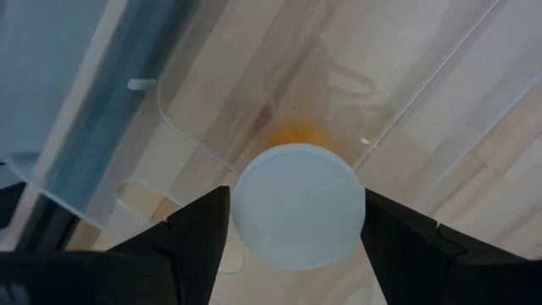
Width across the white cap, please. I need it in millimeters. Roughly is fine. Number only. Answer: 41
